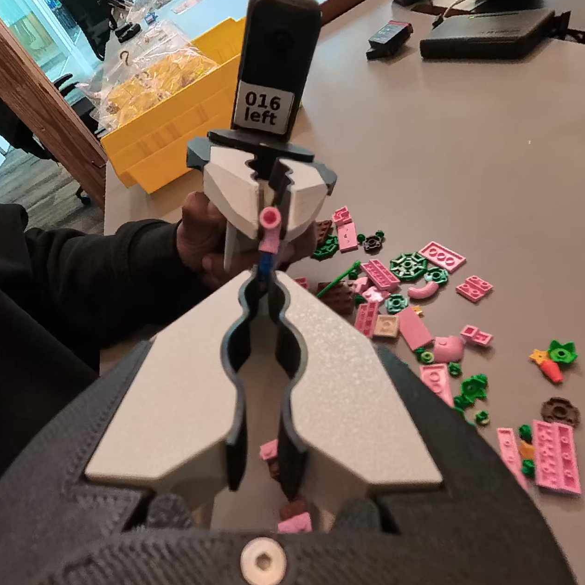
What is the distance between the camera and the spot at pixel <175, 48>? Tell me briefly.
59.7 centimeters or so.
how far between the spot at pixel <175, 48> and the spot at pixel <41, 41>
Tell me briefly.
About 580.7 centimeters apart.
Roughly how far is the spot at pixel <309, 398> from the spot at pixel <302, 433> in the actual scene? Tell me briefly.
Roughly 0.9 centimeters.
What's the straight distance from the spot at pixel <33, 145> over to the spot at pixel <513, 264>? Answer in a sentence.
That's roughly 252.8 centimeters.
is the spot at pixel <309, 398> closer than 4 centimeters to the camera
No
